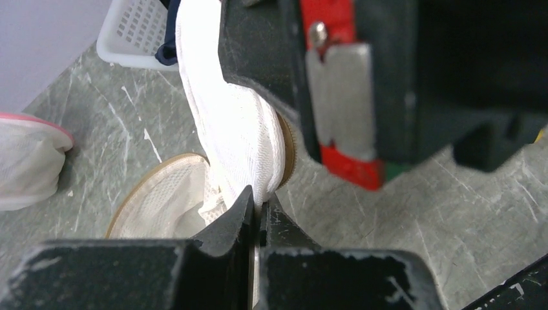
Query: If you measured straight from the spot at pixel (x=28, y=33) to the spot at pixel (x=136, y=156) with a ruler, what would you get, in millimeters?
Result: 328
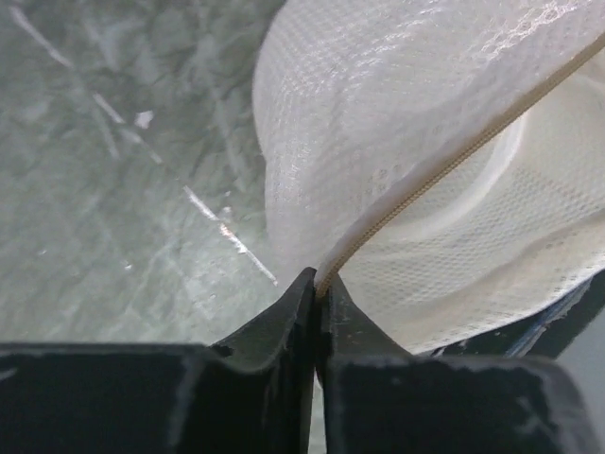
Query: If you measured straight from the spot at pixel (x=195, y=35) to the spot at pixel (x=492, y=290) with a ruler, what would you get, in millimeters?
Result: 182
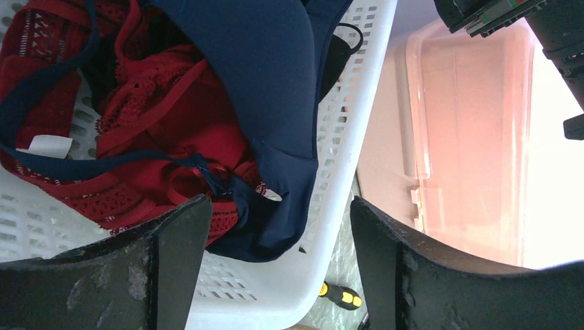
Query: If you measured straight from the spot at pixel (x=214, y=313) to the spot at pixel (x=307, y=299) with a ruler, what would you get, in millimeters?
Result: 79
